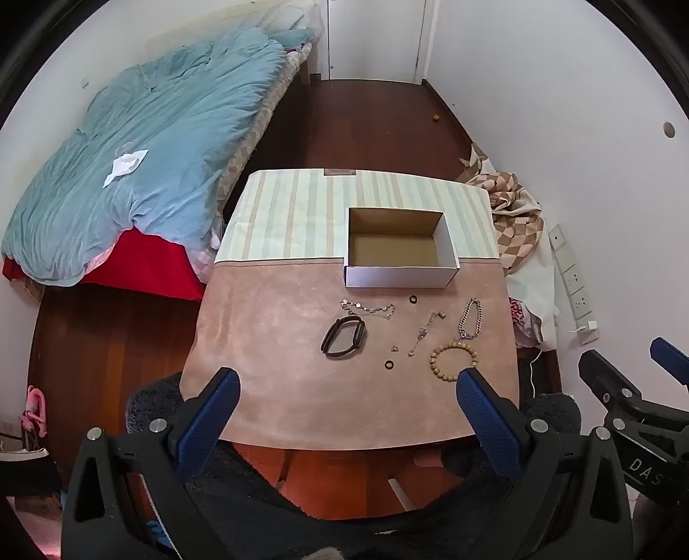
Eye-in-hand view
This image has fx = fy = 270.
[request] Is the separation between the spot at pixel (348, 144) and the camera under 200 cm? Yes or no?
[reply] yes
